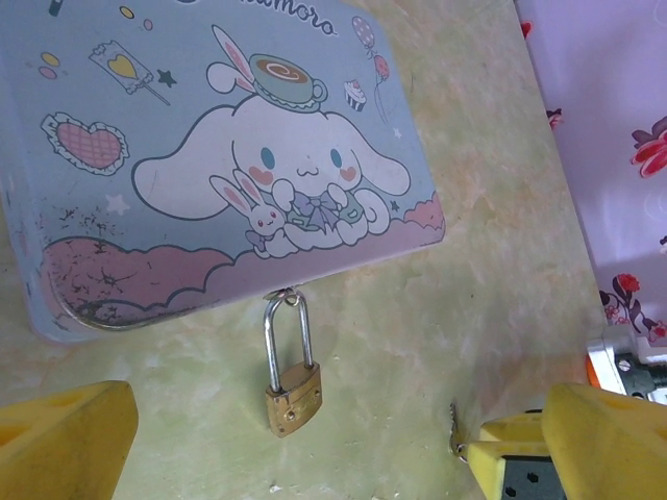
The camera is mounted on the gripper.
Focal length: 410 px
Q: vertical gripper-frame offset to the brass padlock near column 292, row 394?
A: 7.7cm down
B: 7.7cm up
A: A
Q: In a straight line, how far is the pastel cartoon tin near column 208, row 156 from the fingertips?
A: 8.0cm
B: 20.7cm
C: 12.9cm
D: 5.0cm
A: A
Q: What's the approach-axis offset to the key near column 455, row 425 from the fingertips?
A: 8.0cm
B: 5.0cm
C: 12.8cm
D: 20.5cm
A: C
Q: How far sideways must you move the gripper to be aligned with the key near column 455, row 425?
A: 8.5cm to the right
B: 8.5cm to the left
A: A
Q: In which direction and by how much should the end effector translate sideways to align with the brass padlock near column 292, row 394?
A: 2.1cm to the left
B: 2.1cm to the right
A: A
Q: How far above or below the gripper's pointing line is the key near column 455, row 425 in the wrist camera image?
A: 18.2cm up
B: 18.2cm down
A: B
